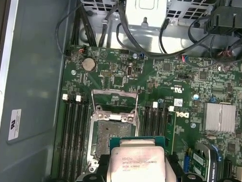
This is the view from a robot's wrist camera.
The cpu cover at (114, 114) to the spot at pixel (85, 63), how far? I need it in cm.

Approximately 9.1 centimeters.

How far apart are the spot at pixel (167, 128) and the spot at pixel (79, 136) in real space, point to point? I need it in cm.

Just about 13.5 centimeters.

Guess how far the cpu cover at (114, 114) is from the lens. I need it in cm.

The cpu cover at (114, 114) sits about 29.9 centimeters away.

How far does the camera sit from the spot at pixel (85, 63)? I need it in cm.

Somewhere near 30.6 centimeters.

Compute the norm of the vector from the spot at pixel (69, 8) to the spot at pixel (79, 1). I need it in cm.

roughly 1.9 centimeters

